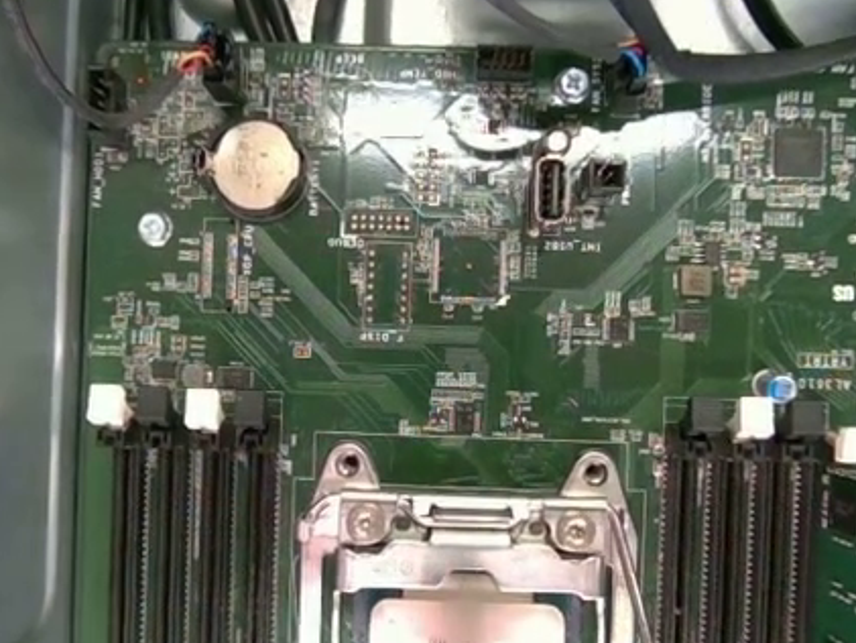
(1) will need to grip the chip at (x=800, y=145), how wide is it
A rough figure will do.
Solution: Approx. 1 cm
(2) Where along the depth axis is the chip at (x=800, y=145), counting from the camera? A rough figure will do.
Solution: Approx. 18 cm
